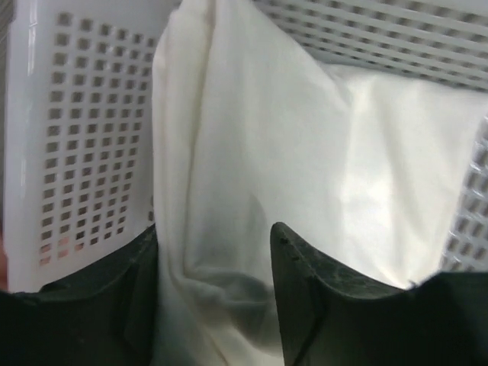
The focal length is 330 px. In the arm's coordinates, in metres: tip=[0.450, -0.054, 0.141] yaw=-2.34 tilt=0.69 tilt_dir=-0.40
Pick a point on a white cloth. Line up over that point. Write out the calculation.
White cloth: at (310, 145)
Going straight down, the gripper lands at: (220, 224)
Error right in the picture ~ 0.036 m
Error up in the picture ~ 0.029 m
Picture right, in the arm's axes = (cos(yaw), sin(yaw)) = (cos(-2.34), sin(-2.34)) = (-0.696, -0.718)
Picture up, in the arm's axes = (-sin(yaw), cos(yaw)) = (0.718, -0.696)
Move = error right * picture right + error up * picture up = 0.036 * (-0.696, -0.718) + 0.029 * (0.718, -0.696) = (-0.004, -0.046) m
Target = tip + move = (0.450, -0.054) + (-0.004, -0.046) = (0.446, -0.100) m
Length of the move = sqrt((-0.004)**2 + (-0.046)**2) = 0.046 m
Lined up to begin with (within 0.02 m)? 0.046 >= 0.02, so no
